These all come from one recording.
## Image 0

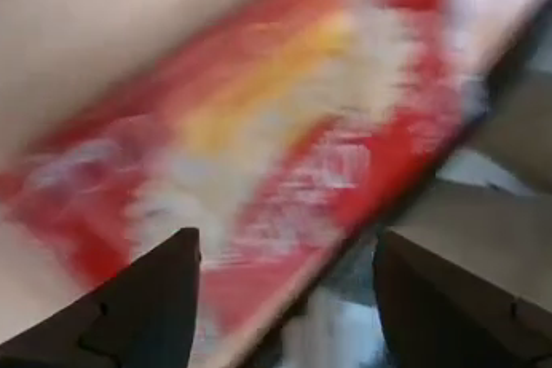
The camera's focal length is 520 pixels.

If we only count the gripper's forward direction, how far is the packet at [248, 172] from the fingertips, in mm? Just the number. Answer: 66
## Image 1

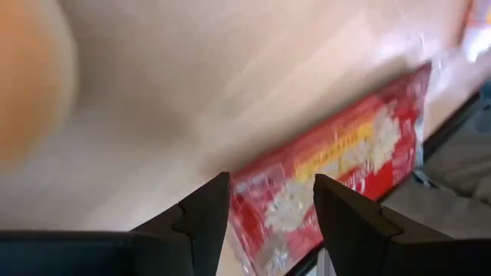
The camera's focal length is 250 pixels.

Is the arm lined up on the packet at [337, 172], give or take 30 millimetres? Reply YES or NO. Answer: NO
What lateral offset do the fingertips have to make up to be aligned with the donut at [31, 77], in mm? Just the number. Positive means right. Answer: -81
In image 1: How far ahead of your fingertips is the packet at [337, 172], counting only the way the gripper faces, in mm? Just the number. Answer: 68
